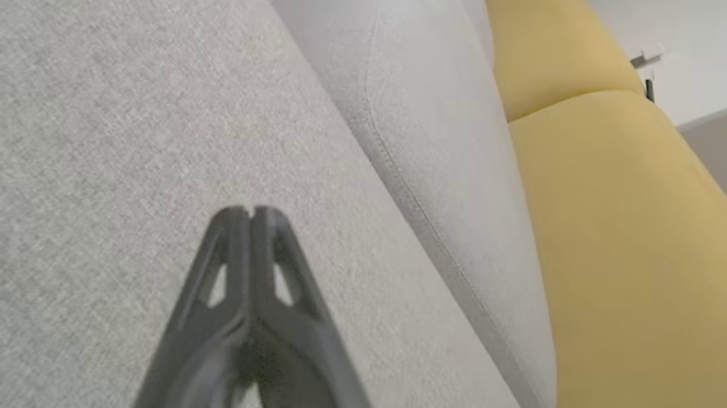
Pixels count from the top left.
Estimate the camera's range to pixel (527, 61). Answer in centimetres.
198.3 centimetres.

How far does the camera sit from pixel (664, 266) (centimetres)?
109.2 centimetres.

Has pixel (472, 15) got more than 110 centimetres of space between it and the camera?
Yes.

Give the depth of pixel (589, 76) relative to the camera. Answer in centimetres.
175.4 centimetres.

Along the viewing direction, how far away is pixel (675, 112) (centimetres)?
200.5 centimetres.

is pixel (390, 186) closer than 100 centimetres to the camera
Yes.

